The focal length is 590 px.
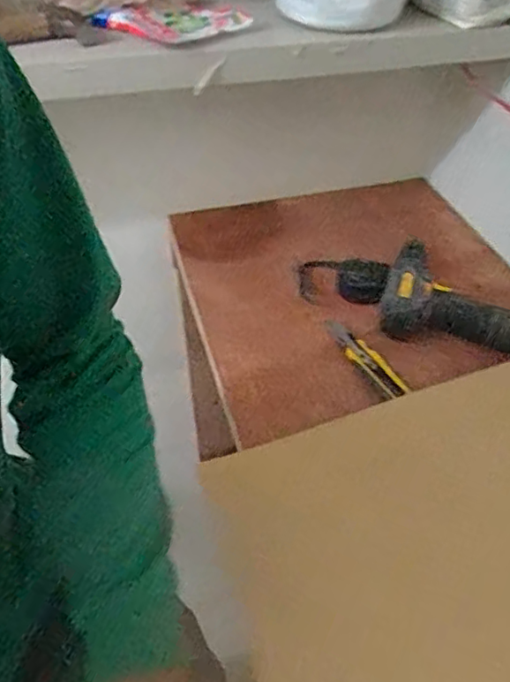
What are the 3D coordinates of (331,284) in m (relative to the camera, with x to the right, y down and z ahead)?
(0.107, -0.078, 0.813)

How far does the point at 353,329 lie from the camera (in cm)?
76.3

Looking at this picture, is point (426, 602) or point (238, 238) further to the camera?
point (238, 238)

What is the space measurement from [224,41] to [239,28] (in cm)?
3.2

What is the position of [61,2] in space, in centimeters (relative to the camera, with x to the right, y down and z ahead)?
(-21.8, -38.0, 64.7)

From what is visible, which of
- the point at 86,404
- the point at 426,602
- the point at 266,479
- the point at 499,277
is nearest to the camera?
the point at 86,404

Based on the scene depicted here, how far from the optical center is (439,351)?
716mm

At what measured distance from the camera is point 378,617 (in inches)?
25.73

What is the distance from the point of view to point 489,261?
34.61 inches

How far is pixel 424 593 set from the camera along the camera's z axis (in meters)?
0.65

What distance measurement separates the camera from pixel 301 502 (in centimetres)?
72.2

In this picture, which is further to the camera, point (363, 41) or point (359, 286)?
point (359, 286)

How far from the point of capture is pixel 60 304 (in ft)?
1.19

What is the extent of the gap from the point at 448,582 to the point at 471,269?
450mm

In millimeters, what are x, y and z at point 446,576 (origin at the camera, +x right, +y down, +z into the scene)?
(207, 254, 647)

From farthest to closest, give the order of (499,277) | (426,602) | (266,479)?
(499,277), (266,479), (426,602)

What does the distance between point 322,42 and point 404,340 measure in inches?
14.79

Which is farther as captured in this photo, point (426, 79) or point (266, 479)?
point (266, 479)

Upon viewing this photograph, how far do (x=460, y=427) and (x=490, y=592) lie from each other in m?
0.17

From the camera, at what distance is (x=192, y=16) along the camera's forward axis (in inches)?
26.41

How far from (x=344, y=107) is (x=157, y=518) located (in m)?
0.57

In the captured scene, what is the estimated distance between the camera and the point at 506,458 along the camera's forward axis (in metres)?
0.65

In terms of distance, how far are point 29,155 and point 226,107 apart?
646mm
